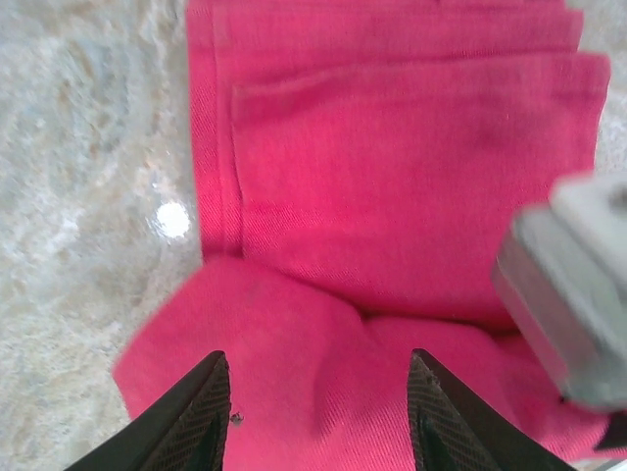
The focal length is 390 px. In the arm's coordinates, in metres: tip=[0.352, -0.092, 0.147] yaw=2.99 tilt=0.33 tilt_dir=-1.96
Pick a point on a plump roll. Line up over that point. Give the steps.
Plump roll: at (323, 353)
Going straight down, the gripper lands at: (300, 266)
Gap right in the picture ≈ 0.008 m
Gap up in the picture ≈ -0.028 m
Picture right, in the arm's axes = (cos(yaw), sin(yaw)) = (cos(2.99), sin(2.99)) = (-0.989, 0.151)
Picture up, in the arm's axes = (-sin(yaw), cos(yaw)) = (-0.151, -0.989)
Move = gap right * picture right + gap up * picture up = 0.008 * (-0.989, 0.151) + (-0.028) * (-0.151, -0.989) = (-0.004, 0.029) m
Target = tip + move = (0.352, -0.092) + (-0.004, 0.029) = (0.348, -0.063) m
Length of the move = sqrt((-0.004)^2 + 0.029^2) = 0.029 m
Lined up to begin with (within 0.02 m)? 0.029 >= 0.02, so no
